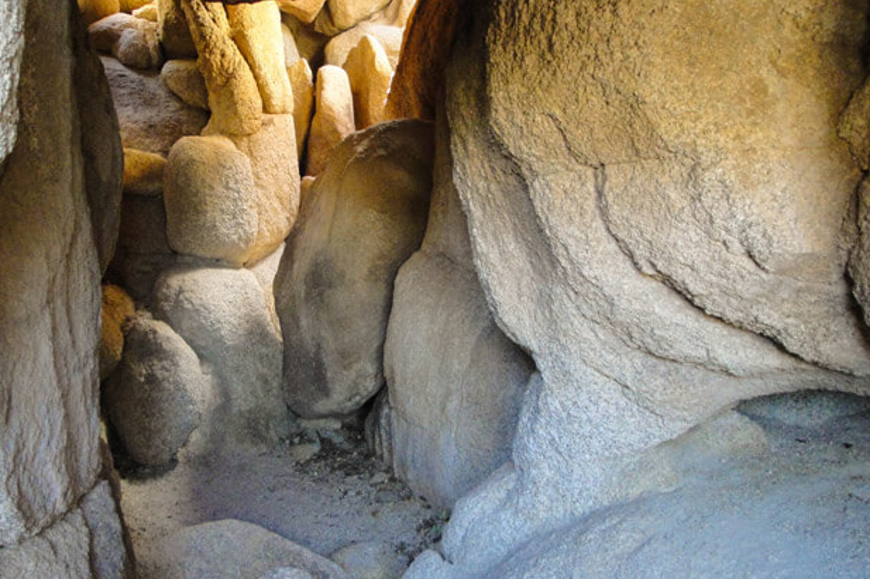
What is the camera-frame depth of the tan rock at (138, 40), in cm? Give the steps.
Opposite edges: (137, 18), (137, 70)
Physical size across the line of sight ≈ 26.3 cm
Apparent size = 70 − 18 = 52 px
Focal length ≈ 680 px
Depth = focal length × physical size / apparent size = 680 × 26.3 / 52 = 343.9 cm
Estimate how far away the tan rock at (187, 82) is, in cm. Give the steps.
Opposite edges: (175, 59), (197, 108)
Physical size across the line of sight ≈ 25.9 cm
Apparent size = √((197 − 175)² + (108 − 59)²) = 54 px
Depth = focal length × physical size / apparent size = 680 × 25.9 / 54 = 326.1 cm
